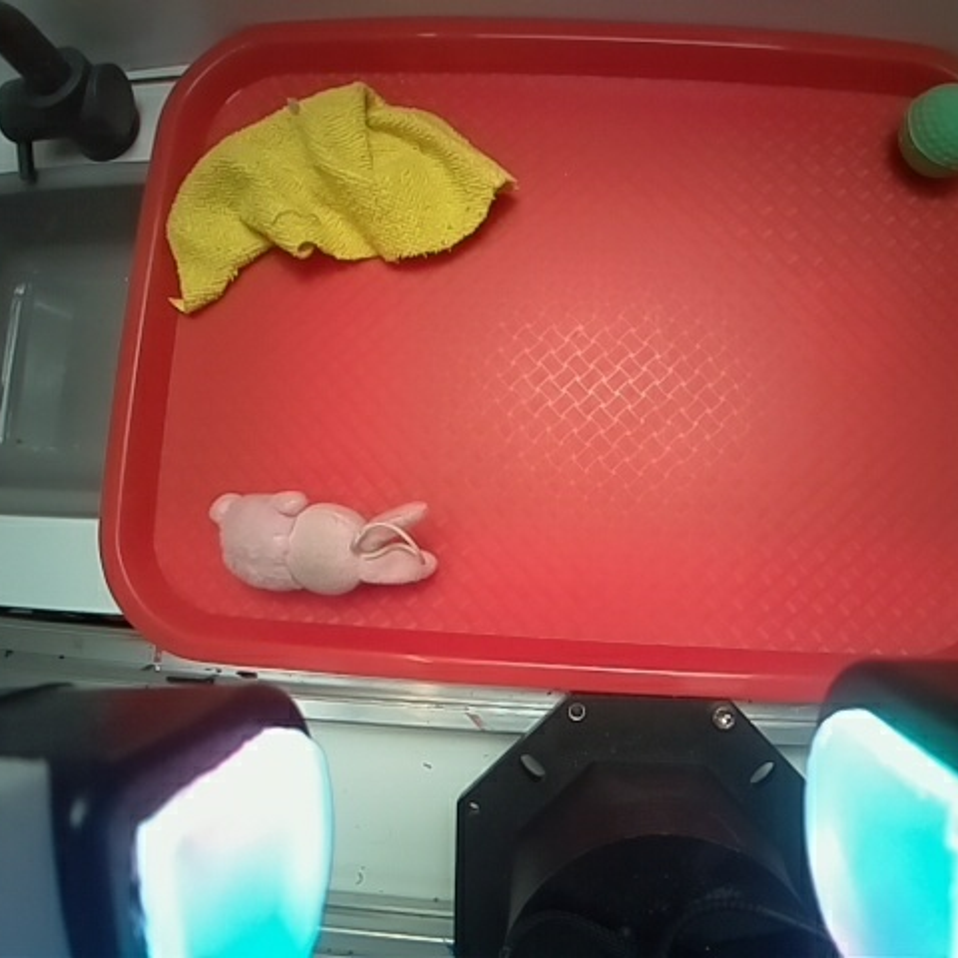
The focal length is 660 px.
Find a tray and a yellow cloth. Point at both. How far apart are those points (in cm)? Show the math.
Tray: pixel (737, 398), depth: about 29.3 cm
Yellow cloth: pixel (328, 184), depth: about 29.1 cm
Offset across the image: about 20.7 cm
Depth offset = 29.3 - 29.1 = 0.2 cm
Distance = sqrt(offset across the image^2 + depth offset^2) = sqrt(20.7^2 + 0.2^2) = 20.7 cm
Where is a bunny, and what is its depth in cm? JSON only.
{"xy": [318, 541], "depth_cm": 26.3}
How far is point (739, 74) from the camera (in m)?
0.303
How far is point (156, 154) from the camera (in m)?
0.303
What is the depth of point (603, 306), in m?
0.299
